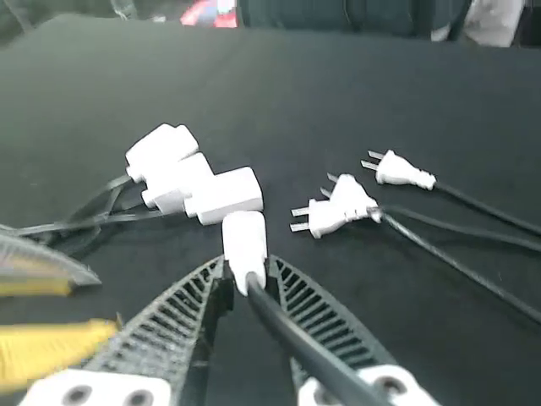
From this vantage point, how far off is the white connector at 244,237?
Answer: 12.4 cm.
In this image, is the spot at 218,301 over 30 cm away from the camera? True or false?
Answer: False.
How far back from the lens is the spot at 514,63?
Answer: 33.3 cm.
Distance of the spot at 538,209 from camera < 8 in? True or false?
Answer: False.
